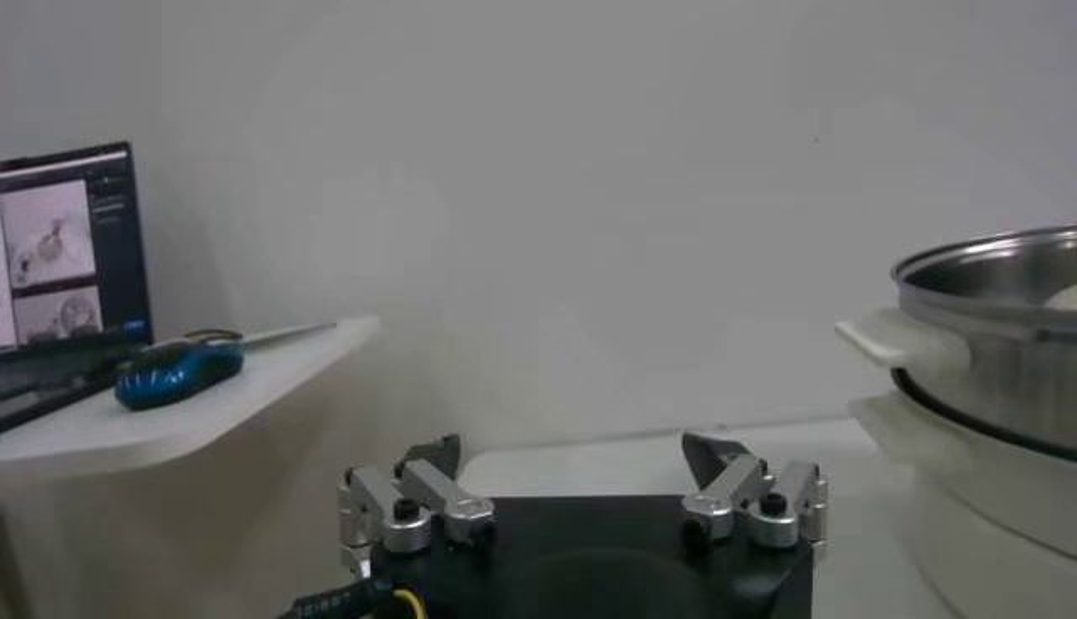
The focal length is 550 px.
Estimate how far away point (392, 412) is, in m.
0.745
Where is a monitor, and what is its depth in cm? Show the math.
Position in the image: (68, 236)
Edge pixels: (69, 152), (75, 335)
Size in the image = √((75 - 69)² + (335 - 152)²) = 183 px
Actual size ≈ 21.5 cm
Depth = focal length · actual size / size in the image = 550 · 21.5 / 183 = 64.6 cm
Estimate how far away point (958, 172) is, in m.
0.588
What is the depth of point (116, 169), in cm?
63.5
